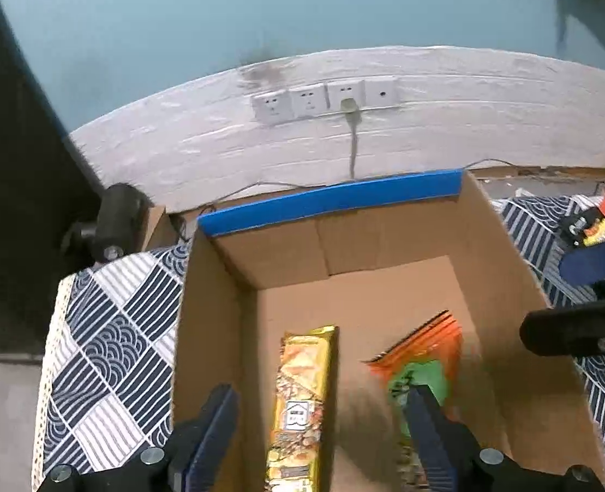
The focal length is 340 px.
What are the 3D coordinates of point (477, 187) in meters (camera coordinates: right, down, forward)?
(0.131, -0.049, 0.228)

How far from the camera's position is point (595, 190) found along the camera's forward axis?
32.07 inches

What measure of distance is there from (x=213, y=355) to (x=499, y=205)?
1.090 feet

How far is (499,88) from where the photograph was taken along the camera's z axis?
0.683 metres

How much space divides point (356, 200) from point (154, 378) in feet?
0.862

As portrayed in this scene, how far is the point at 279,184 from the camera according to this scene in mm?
939

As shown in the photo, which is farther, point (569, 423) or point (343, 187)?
point (343, 187)

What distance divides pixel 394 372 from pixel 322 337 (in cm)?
6.7

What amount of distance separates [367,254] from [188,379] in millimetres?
197

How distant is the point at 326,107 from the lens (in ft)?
2.499

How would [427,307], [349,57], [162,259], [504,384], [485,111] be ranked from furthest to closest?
[485,111]
[349,57]
[162,259]
[427,307]
[504,384]

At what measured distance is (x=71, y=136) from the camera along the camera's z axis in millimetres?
725

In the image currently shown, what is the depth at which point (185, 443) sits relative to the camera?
0.249 feet

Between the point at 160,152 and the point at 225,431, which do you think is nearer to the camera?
the point at 225,431

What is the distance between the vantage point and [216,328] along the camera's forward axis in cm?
25.4

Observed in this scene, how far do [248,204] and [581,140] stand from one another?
1093 mm

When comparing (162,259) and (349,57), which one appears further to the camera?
(349,57)

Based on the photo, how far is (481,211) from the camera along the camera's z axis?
229 mm

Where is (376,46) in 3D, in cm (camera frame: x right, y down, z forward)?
(15.4, -45.2, 63.8)

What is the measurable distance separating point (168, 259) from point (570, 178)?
119.6 centimetres

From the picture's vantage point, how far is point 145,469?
6.3cm

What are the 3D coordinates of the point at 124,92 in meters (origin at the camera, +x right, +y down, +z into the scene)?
(-0.427, -0.390, 0.671)

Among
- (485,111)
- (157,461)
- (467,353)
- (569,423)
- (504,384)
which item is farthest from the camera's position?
(485,111)
